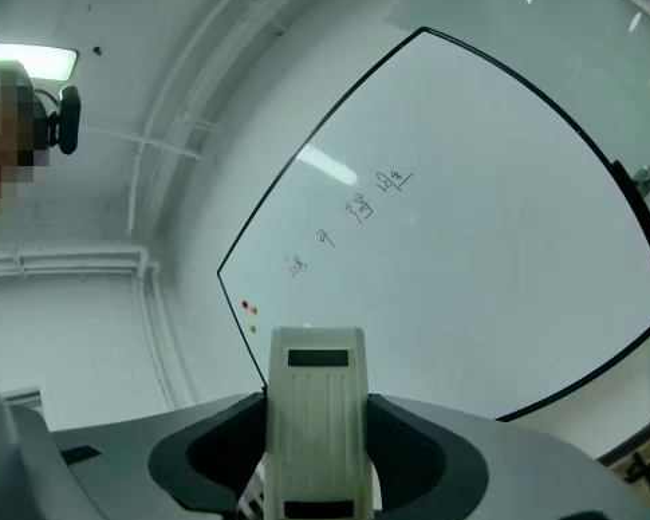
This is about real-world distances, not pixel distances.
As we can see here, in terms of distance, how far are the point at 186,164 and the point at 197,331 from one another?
1.775 metres

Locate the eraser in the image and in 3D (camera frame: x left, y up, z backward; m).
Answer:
[318,433], at (0.003, -0.090, -0.083)

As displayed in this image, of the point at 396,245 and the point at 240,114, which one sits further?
the point at 240,114

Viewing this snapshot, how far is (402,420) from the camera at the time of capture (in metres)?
0.065

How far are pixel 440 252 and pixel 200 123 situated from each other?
196.1cm

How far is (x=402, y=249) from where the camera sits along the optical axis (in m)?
0.430

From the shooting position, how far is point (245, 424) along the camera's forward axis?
0.073 m

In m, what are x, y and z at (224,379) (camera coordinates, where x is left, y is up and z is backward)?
(0.858, -0.987, -1.412)

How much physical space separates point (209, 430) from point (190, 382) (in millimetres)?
2215

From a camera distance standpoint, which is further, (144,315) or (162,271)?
(162,271)

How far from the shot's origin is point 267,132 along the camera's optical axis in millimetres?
1272

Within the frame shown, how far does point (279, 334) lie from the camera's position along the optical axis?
0.346 ft

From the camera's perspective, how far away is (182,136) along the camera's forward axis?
5.171 feet

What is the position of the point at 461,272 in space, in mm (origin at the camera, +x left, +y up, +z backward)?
(-269, -18, -357)

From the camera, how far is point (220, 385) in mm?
1455

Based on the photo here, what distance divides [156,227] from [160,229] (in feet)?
0.496

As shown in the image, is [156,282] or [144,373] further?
[156,282]

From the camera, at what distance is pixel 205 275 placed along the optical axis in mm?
1593
